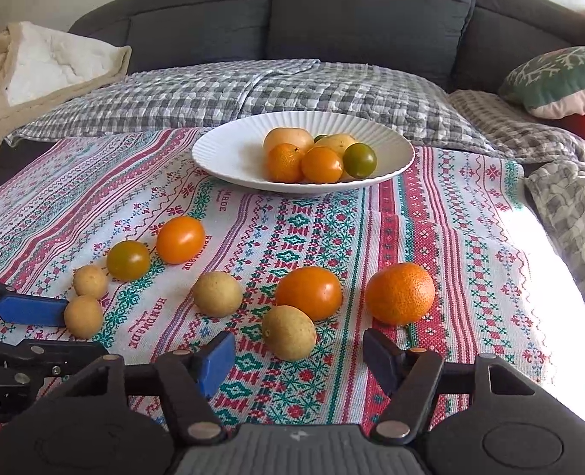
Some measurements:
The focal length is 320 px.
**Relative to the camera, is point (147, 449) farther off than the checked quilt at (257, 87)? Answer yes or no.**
No.

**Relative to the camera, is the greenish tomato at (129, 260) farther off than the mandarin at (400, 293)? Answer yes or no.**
Yes.

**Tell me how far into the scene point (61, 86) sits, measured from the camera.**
85.8 cm.

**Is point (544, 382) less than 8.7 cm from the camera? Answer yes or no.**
No.

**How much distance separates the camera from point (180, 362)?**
8.6 cm.

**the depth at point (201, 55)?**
89.4 cm.

